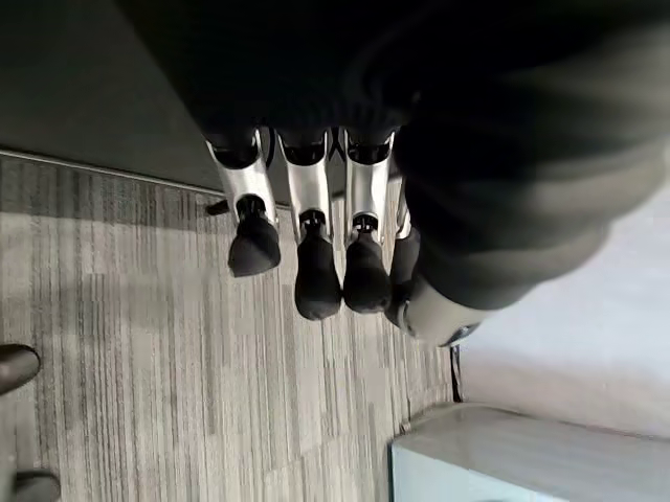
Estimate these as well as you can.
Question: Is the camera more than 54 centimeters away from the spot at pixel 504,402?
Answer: yes

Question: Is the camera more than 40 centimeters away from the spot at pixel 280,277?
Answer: yes

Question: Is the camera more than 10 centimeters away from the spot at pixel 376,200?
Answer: yes

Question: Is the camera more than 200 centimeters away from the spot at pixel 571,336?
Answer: no

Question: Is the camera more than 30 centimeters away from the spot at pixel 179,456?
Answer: yes

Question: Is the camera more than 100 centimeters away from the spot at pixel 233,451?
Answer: no

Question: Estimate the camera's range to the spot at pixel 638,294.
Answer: Somewhere near 107.8 centimeters.

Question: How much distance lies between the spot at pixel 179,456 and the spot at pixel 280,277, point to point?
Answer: About 41.9 centimeters, straight-line.

